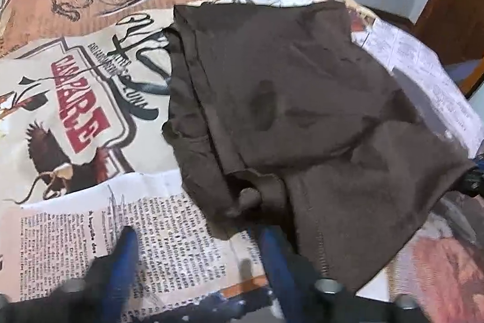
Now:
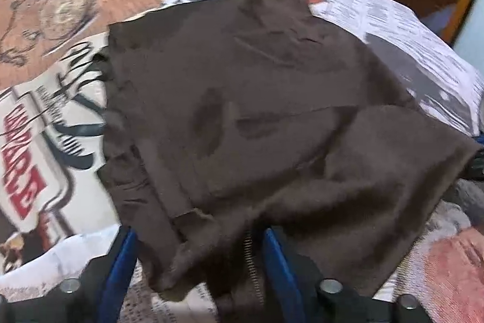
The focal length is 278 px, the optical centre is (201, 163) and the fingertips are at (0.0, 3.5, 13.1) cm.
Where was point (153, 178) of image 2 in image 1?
[214, 138]
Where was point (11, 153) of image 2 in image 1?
[67, 93]
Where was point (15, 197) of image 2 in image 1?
[72, 131]
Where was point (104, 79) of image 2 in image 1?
[169, 50]
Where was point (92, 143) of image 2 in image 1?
[156, 100]
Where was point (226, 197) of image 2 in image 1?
[274, 165]
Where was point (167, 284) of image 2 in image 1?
[217, 222]
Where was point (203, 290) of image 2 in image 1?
[245, 233]
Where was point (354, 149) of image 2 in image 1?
[375, 149]
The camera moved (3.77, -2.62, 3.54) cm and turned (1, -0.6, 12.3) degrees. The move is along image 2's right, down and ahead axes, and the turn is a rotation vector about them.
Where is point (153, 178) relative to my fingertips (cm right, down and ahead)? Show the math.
In image 1: (214, 138)
Lens distortion: small
Corrected for the turn = (214, 138) rotated by (-1, 0.6, -12.3) degrees = (212, 140)
Disparity in x = 212 - 153 = 59 px
Pixels from centre = 212 - 201 = 11 px
Depth = (focal length · move right - pixels from centre · move ahead) / disparity = (278 · 3.77 - 11 · 3.54) / 59 = (1048.06 - 38.94) / 59 = 1009.12 / 59 = 17.1 cm
Right of the camera = (x - centre x) · depth / focal length = (153 - 201) · 17.1 / 278 = -3.0 cm
Down from the camera = (y - centre y) · depth / focal length = (178 - 163) · 17.1 / 278 = 0.9 cm
From the fingertips = (right, down, depth) - fingertips = (-3.0, 0.9, 17.1) - (0.0, 3.5, 13.1) = (-3.0, -2.6, 4.0) cm
Between the fingers? no
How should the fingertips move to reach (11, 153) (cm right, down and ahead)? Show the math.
In image 1: (67, 93)
Lens distortion: too large to triangulate
Estimated depth ≈ 22.3 cm
Right of the camera ≈ -18.3 cm
Down from the camera ≈ -1.0 cm
From the fingertips = (right, down, depth) - fingertips = (-18.3, -1.0, 22.3) - (0.0, 3.5, 13.1) = (-18.3, -4.5, 9.2) cm
Between the fingers? no
